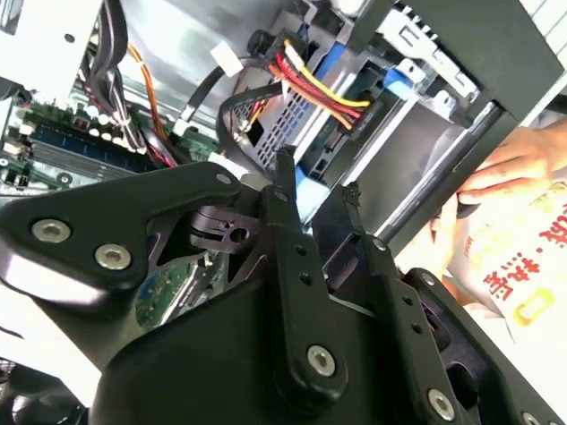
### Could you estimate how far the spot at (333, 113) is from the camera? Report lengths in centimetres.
18.8 cm

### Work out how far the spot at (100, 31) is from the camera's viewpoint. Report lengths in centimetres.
16.1 cm

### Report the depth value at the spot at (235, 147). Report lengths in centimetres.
16.5 cm

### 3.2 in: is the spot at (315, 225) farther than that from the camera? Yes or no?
yes

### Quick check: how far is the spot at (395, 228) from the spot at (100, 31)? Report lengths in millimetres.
201 mm

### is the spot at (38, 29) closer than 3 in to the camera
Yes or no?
no

